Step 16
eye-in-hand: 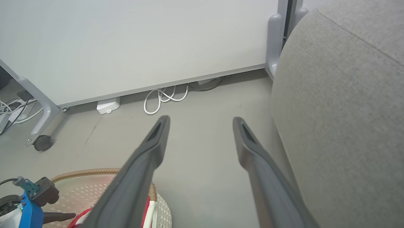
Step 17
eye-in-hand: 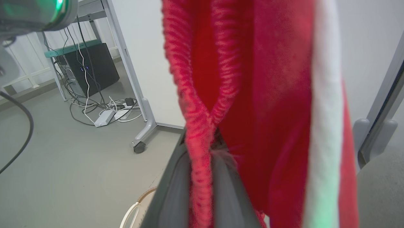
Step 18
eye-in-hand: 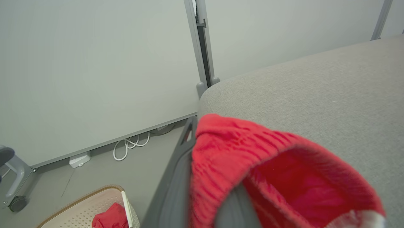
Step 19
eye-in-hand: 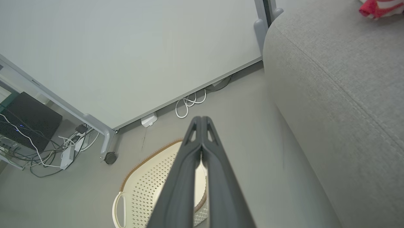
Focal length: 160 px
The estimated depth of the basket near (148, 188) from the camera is 583 millimetres.
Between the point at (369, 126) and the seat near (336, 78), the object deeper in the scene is the seat near (336, 78).
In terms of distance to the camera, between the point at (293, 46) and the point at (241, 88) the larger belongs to the point at (241, 88).
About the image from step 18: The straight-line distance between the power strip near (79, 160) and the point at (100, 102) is 361 millimetres.
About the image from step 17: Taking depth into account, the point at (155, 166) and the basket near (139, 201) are 307 millimetres apart.
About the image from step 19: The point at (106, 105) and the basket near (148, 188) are 495 millimetres apart.
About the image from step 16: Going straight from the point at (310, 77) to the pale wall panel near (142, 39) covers 489 millimetres.
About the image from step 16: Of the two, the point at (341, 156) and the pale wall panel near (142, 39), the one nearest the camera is the point at (341, 156).
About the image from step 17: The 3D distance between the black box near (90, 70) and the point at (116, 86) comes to 362 millimetres.
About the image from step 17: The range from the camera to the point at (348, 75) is 467 millimetres.
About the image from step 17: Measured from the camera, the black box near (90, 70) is 1575 millimetres away.
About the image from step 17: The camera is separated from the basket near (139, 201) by 468 millimetres.
